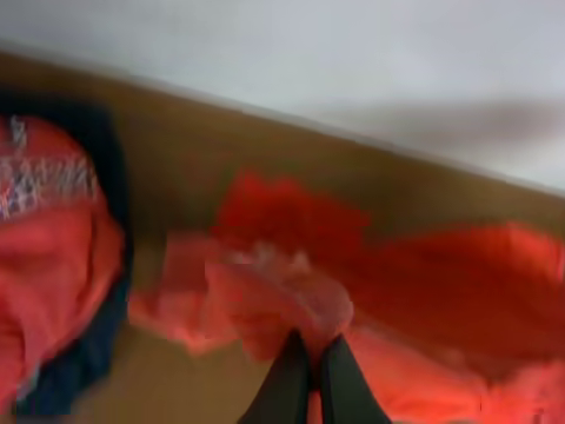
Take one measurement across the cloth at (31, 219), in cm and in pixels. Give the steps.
True size ~ 23.3 cm
Endpoints: (31, 118), (31, 375)
Size in the image = 375 - 118 = 257 px
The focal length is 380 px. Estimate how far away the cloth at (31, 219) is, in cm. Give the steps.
Distance = focal length * true size / size in the image = 380 * 23.3 / 257 = 34.5 cm
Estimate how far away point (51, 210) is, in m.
0.327
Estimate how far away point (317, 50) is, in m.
0.422
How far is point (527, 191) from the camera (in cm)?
69.7
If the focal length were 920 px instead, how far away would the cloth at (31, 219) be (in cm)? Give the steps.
Distance = focal length * true size / size in the image = 920 * 23.3 / 257 = 83.4 cm
